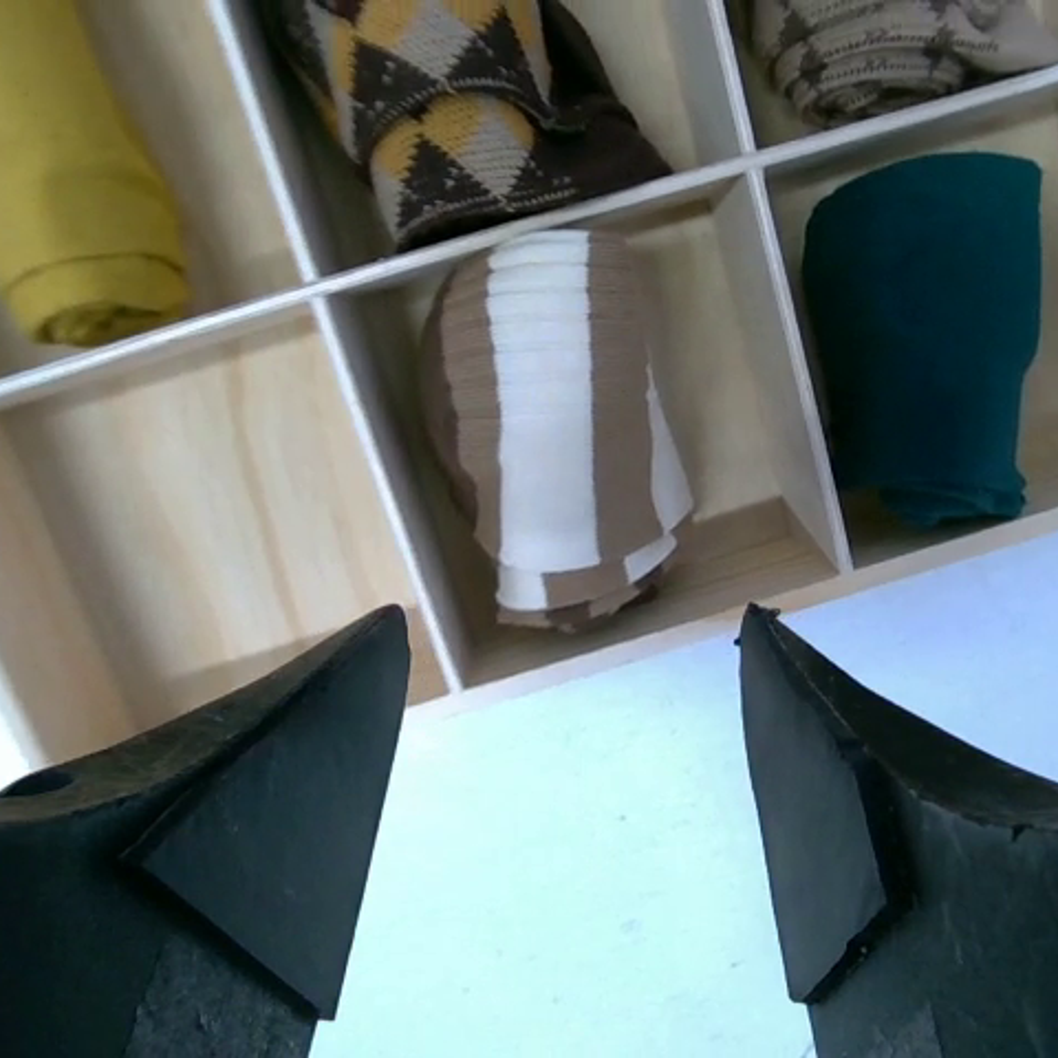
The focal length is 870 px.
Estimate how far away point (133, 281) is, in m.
0.205
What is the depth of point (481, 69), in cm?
18.4
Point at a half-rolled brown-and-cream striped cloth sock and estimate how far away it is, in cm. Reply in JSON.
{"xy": [547, 424], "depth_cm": 20.8}
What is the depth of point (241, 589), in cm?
26.4
